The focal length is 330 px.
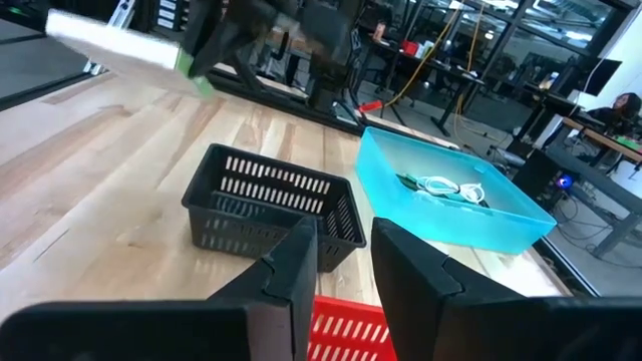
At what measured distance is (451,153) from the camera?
57.8 centimetres

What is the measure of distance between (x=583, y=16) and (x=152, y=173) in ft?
18.357

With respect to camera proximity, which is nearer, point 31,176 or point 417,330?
point 417,330

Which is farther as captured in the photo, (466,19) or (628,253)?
(466,19)

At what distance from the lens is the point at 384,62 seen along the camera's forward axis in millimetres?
4169

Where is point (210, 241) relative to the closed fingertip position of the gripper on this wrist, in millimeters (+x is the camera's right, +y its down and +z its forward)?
(-104, 35, 170)

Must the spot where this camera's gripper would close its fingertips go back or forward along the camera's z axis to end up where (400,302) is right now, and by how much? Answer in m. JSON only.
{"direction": "back", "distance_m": 0.028}

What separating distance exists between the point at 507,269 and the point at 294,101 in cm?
46.8

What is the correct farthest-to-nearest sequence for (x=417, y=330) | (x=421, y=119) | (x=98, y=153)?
1. (x=421, y=119)
2. (x=98, y=153)
3. (x=417, y=330)

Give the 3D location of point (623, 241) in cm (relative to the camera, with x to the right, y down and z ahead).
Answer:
(268.1, 55.3, 284.6)

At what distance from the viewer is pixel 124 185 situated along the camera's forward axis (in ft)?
1.053

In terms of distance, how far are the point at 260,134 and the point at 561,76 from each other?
13.699 ft

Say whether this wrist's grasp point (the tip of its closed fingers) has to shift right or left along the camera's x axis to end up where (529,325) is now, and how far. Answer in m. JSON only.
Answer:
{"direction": "right", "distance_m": 0.016}

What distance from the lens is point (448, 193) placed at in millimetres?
517

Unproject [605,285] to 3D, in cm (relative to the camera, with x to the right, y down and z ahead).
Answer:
(209.9, 78.4, 236.8)

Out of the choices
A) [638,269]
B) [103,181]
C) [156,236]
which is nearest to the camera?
[156,236]

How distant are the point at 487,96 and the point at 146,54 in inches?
194.45

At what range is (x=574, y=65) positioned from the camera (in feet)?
11.405

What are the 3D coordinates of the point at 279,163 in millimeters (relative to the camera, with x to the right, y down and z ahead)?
(-43, -16, 358)

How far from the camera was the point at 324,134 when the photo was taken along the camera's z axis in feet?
2.040

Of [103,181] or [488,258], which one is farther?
[488,258]

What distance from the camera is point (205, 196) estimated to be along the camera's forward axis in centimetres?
31.1

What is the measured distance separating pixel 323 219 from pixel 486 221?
21.4 cm

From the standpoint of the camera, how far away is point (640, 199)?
2.655 m

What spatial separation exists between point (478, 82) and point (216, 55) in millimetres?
4691

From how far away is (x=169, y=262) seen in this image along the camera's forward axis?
26.4cm

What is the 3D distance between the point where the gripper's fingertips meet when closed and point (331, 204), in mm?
274
